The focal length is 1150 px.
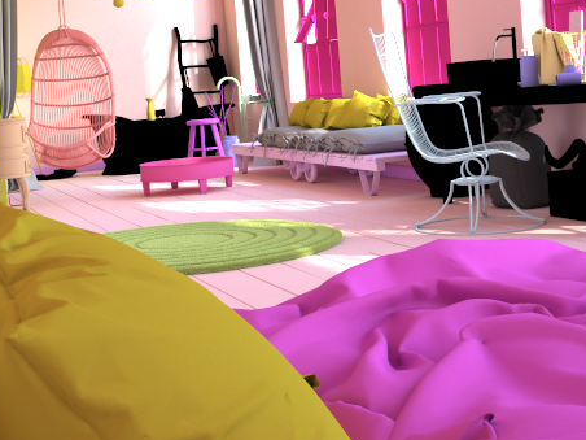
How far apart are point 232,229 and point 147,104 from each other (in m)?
7.63

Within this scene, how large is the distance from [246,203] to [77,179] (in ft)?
14.6

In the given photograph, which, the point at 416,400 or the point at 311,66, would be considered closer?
the point at 416,400

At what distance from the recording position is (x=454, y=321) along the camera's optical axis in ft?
8.72

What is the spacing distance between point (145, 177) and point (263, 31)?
131 inches

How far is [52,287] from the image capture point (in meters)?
1.31

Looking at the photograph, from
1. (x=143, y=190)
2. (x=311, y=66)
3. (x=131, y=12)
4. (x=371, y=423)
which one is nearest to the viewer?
(x=371, y=423)

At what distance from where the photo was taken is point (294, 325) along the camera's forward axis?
2.58 metres

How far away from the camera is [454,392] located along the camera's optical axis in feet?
7.13

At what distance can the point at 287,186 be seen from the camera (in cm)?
1046

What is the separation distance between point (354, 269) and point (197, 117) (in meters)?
10.6

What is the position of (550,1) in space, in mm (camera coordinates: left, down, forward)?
(-1839, -1562, 8272)

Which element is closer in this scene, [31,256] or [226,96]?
[31,256]

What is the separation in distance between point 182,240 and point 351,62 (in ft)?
15.5

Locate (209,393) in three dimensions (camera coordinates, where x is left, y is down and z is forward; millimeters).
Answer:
(95, 196, 1316)

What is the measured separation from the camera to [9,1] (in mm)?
12143

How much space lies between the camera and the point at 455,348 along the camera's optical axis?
2.34m

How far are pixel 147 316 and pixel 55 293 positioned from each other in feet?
0.36

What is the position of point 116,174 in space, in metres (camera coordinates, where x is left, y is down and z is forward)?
(2.07, -0.53, 13.35)

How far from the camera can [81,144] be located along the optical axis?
33.6ft

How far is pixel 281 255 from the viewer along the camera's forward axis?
245 inches

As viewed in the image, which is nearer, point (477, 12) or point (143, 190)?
point (477, 12)

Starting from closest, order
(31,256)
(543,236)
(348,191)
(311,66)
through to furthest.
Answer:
(31,256), (543,236), (348,191), (311,66)
